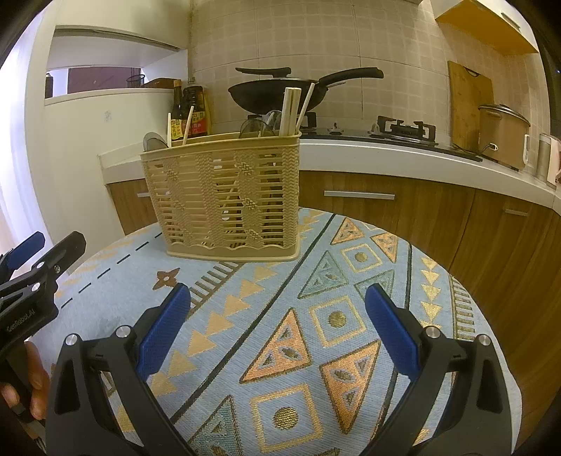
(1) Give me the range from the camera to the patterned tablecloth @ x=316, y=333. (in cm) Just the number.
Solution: 17.2
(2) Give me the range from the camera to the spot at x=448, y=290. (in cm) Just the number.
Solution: 18.8
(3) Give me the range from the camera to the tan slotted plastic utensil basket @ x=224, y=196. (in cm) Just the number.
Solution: 22.3
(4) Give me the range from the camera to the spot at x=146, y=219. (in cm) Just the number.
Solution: 54.3
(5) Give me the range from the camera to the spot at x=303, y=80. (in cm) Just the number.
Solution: 47.0
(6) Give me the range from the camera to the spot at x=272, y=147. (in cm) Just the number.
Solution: 19.3
